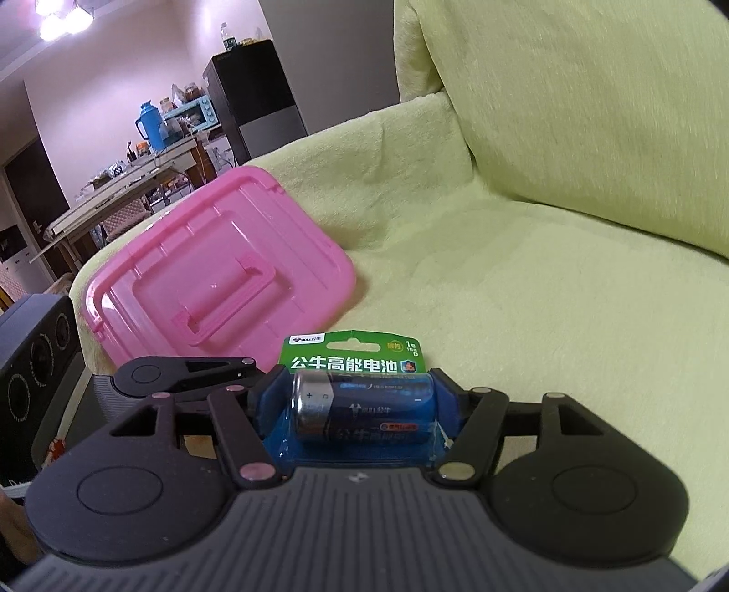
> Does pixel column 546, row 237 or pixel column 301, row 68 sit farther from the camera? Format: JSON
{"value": "pixel column 301, row 68"}
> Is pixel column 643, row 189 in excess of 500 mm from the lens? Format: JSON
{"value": false}
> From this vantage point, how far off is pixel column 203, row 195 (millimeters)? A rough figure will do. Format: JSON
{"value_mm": 297}
